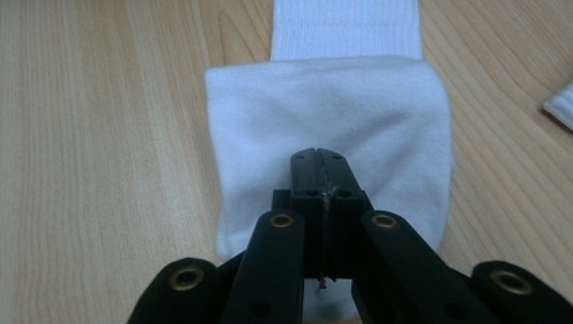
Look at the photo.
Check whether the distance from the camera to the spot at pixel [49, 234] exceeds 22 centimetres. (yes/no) No
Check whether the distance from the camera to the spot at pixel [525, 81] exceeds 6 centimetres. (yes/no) Yes
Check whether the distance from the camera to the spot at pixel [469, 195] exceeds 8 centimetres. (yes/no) Yes
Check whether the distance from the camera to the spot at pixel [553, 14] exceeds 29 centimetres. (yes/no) No
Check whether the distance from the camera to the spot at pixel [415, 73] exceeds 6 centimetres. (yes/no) Yes
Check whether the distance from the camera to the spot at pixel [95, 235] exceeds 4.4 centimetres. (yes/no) Yes
